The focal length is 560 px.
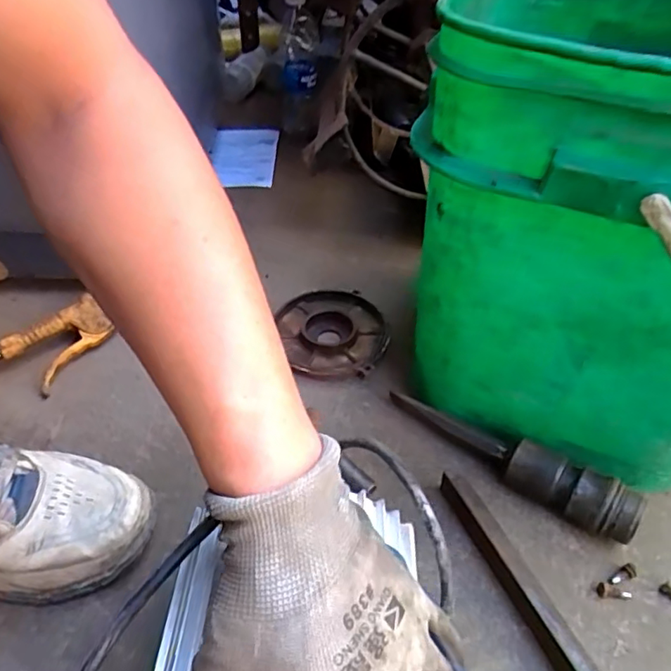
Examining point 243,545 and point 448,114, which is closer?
point 243,545

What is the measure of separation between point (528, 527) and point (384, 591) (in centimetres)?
24.1

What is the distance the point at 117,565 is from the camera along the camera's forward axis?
1.387 ft

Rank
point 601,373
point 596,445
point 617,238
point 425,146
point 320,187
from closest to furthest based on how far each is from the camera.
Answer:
1. point 617,238
2. point 425,146
3. point 601,373
4. point 596,445
5. point 320,187

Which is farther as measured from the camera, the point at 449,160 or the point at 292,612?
the point at 449,160

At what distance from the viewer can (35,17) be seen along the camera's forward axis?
0.20m

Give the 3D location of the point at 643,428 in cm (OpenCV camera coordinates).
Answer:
(22.2, 6.7, 40.4)

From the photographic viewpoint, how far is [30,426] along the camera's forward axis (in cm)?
54.6

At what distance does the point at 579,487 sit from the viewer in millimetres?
419

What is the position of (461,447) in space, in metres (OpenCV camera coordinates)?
(0.111, 0.099, 0.493)

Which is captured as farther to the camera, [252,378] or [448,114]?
[448,114]

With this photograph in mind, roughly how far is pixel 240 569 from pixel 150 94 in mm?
211

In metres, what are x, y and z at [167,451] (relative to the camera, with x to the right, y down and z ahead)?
(-0.158, 0.109, 0.524)

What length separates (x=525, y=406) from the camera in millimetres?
442

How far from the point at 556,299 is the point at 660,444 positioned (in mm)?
145

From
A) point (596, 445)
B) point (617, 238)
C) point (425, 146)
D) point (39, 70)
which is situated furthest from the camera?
point (596, 445)

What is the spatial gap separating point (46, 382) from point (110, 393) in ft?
0.24

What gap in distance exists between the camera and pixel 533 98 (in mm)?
277

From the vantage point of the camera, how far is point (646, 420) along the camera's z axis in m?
0.40

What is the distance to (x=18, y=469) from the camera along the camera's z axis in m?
0.43

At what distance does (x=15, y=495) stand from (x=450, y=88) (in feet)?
1.32

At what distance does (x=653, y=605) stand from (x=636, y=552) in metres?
0.04

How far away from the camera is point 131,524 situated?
1.405 ft
